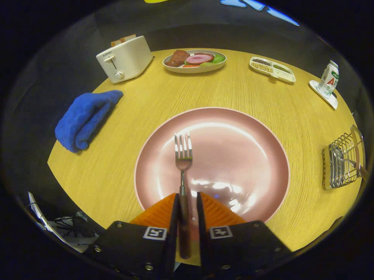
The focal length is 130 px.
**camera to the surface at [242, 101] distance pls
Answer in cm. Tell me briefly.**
Close to 23.2 cm.

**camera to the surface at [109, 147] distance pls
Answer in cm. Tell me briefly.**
Close to 22.1 cm.

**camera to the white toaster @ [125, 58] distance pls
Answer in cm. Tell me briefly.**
Close to 26.0 cm.

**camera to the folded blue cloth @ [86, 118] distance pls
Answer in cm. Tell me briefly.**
Close to 20.0 cm.

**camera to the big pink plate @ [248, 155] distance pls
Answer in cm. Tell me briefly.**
Close to 16.1 cm.

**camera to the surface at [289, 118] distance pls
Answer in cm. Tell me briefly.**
Close to 19.0 cm.

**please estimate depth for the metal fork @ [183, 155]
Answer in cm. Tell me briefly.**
Estimated at 17.6 cm.

